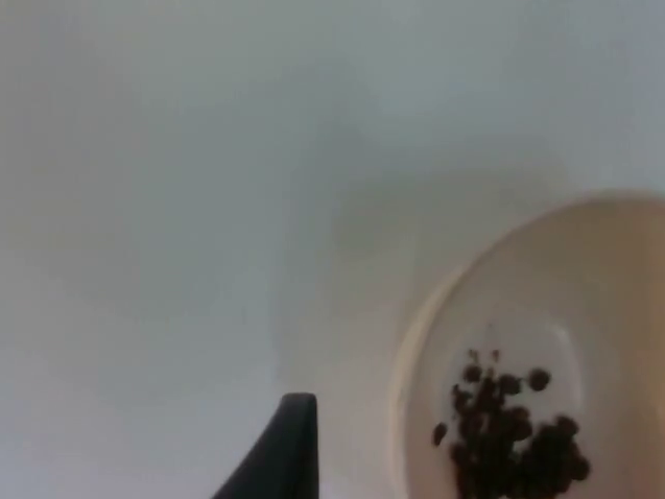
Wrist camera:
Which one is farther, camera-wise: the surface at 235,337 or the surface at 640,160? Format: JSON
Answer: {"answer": "surface at 640,160"}
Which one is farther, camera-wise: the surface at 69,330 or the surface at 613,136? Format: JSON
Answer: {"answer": "surface at 613,136"}
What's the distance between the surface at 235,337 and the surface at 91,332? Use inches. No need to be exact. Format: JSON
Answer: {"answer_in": 2}
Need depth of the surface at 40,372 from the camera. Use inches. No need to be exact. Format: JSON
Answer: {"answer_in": 9}
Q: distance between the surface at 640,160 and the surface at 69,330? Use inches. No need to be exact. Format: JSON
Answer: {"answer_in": 10}
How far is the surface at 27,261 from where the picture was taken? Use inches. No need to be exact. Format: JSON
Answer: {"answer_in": 9}
